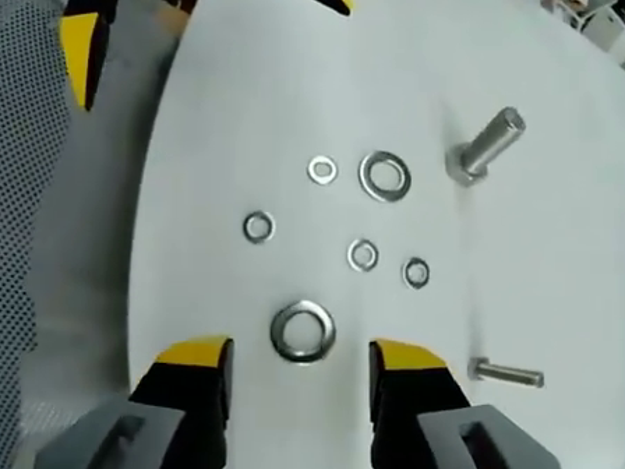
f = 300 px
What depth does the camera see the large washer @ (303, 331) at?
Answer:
161 mm
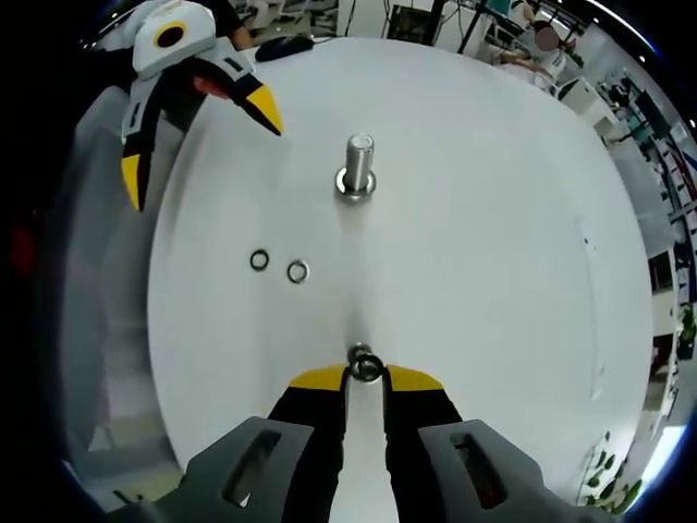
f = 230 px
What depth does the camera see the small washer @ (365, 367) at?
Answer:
125 mm
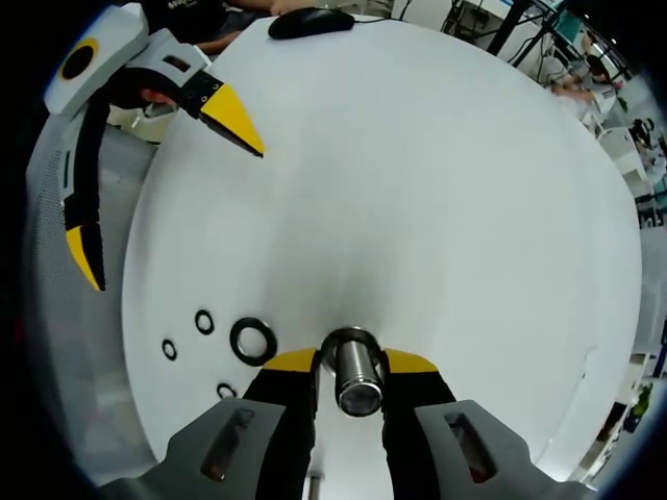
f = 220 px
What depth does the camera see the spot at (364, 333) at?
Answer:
128 mm
